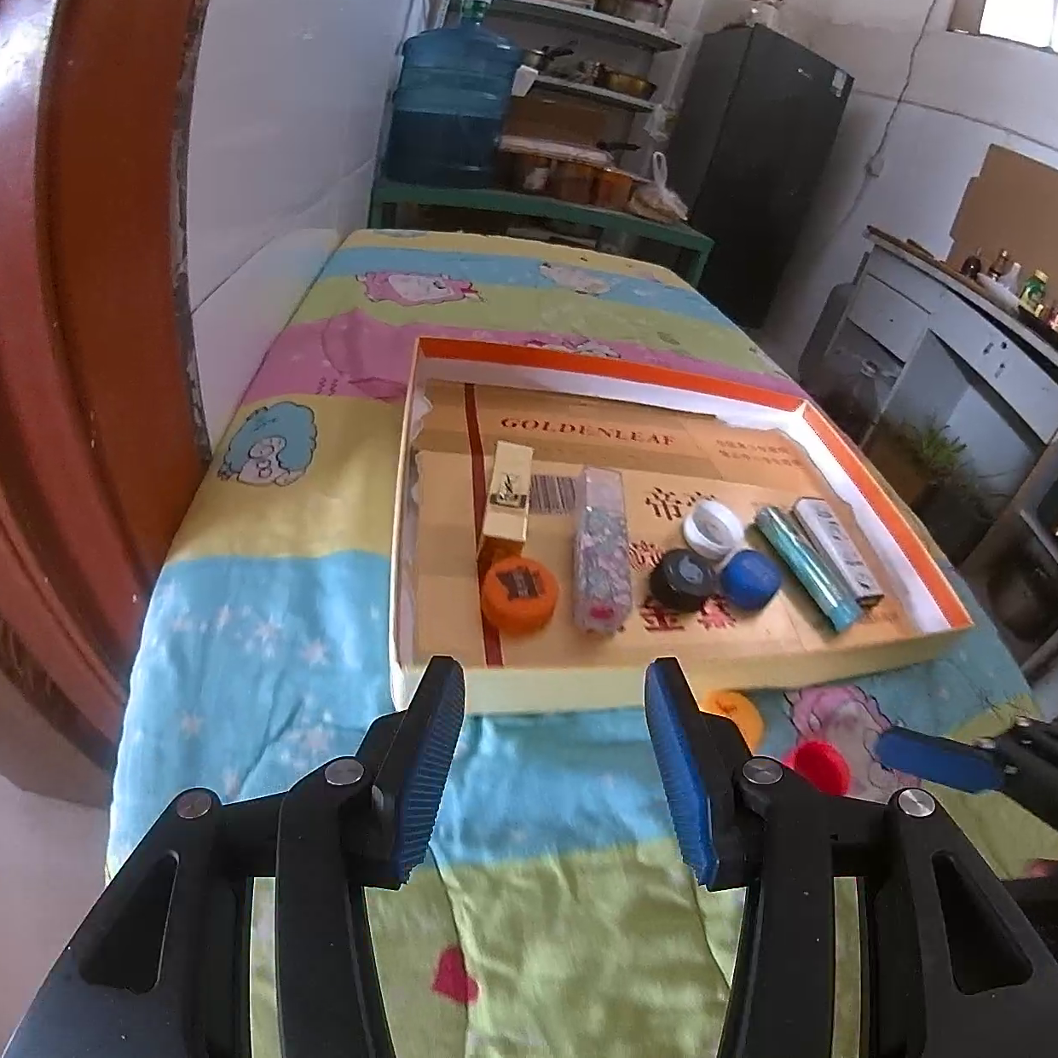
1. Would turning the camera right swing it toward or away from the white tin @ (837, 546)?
toward
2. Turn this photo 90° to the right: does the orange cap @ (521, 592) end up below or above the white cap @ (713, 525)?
above
